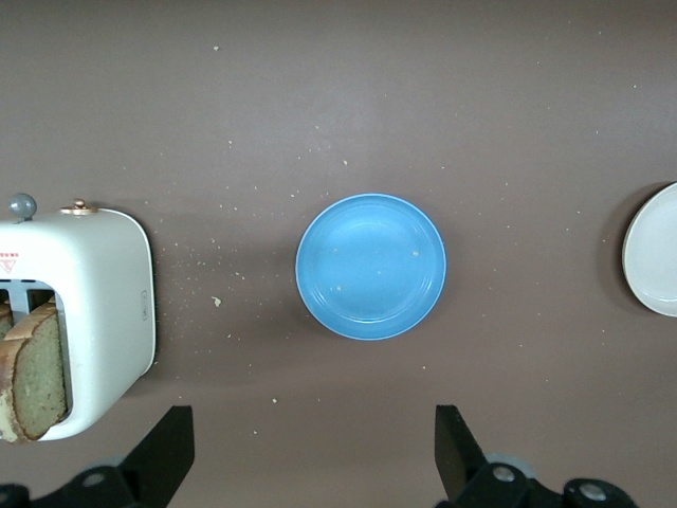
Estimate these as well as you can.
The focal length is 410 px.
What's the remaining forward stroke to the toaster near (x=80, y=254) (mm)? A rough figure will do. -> 231 mm
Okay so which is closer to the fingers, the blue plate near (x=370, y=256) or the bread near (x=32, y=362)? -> The bread
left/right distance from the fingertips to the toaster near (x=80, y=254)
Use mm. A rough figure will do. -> 241 mm to the left
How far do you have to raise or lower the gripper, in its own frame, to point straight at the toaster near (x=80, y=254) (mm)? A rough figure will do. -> 46 mm up
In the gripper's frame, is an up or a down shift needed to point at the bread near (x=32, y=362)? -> Down
